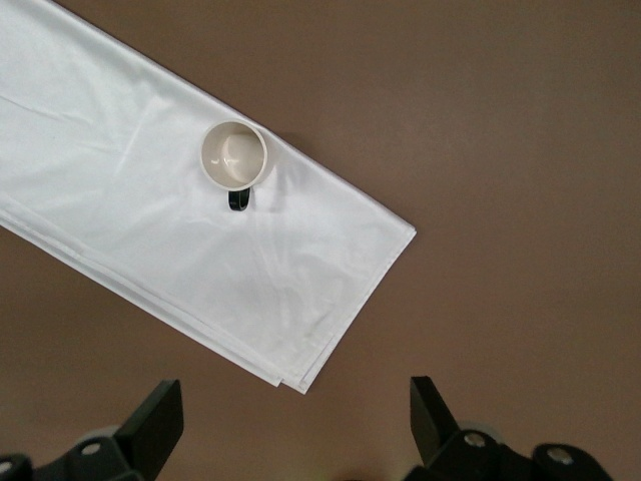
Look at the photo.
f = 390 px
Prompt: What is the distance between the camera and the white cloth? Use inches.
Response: 24.2 inches

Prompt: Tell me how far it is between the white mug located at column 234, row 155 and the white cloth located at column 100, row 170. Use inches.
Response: 8.7 inches

